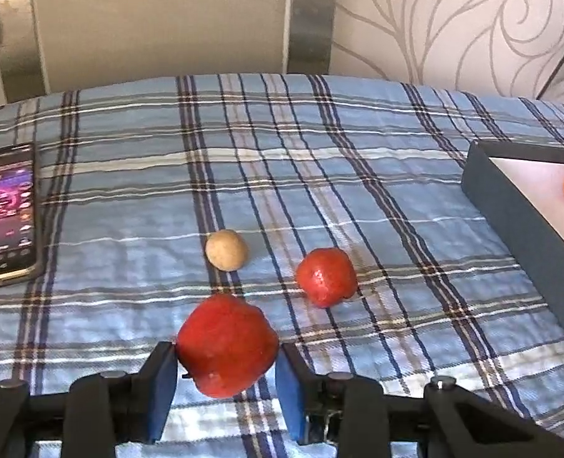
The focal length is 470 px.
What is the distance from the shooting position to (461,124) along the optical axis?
460 mm

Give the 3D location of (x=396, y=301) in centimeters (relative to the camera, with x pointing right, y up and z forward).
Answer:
(6.5, -4.0, 25.6)

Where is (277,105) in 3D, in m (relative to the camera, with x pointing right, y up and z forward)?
(-0.003, 0.112, 0.415)

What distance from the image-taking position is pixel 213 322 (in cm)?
14.3

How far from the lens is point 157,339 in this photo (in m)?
0.221

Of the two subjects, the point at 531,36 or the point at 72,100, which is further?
the point at 531,36

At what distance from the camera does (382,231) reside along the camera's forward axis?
30.4 cm

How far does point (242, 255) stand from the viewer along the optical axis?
0.260 m

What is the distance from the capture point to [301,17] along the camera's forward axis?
0.493m

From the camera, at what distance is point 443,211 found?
0.331 m

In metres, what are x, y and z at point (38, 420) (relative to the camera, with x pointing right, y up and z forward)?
(-0.048, -0.039, 0.079)

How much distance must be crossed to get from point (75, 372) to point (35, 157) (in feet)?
0.685

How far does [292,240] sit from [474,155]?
0.532ft

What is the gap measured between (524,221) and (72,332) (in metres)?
0.282

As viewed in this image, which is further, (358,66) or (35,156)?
(358,66)

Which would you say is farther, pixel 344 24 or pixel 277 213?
pixel 344 24

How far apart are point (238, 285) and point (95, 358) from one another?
0.289 feet

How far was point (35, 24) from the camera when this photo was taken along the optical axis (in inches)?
16.93

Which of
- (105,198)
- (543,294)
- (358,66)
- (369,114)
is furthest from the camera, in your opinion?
(358,66)

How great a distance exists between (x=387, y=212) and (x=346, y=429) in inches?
9.90

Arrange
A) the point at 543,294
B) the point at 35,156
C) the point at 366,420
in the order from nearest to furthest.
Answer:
the point at 366,420 < the point at 543,294 < the point at 35,156

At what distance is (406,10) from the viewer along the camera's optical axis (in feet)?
1.870

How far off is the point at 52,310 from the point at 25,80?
0.364m
